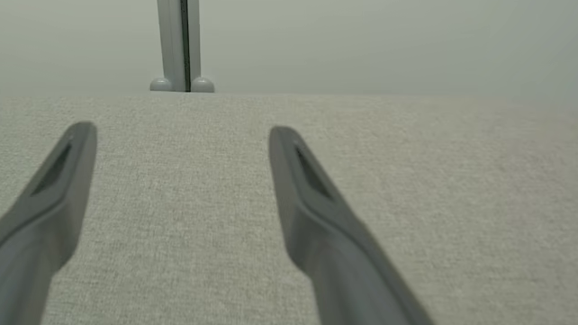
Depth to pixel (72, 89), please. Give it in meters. 0.705 meters
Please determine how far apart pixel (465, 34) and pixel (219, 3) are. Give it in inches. 14.1 inches
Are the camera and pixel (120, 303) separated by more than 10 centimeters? yes
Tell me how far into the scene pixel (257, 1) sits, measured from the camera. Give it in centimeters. 64.1 centimeters
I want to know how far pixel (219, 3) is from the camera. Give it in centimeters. 63.9 centimeters
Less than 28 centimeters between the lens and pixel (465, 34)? no
